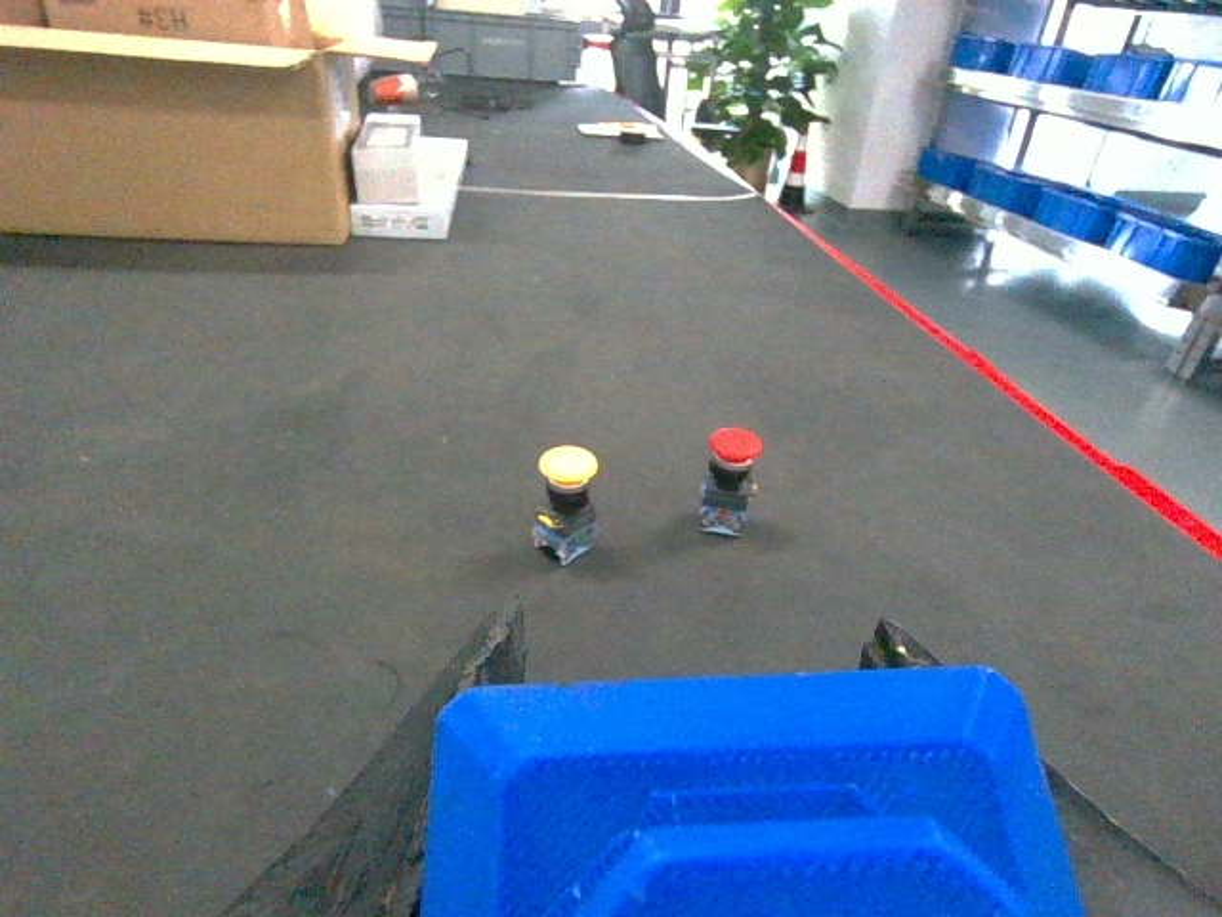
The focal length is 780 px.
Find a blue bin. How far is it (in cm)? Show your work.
Location: (850, 793)
Edges: (430, 792), (1047, 792)
Size in pixels = 1047 − 430 = 617 px
Real size ≈ 5.0 cm
Depth = focal length × real size / size in pixels = 780 × 5.0 / 617 = 6.3 cm
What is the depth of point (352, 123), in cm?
116.9
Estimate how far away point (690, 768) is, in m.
0.060
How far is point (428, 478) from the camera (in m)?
0.638
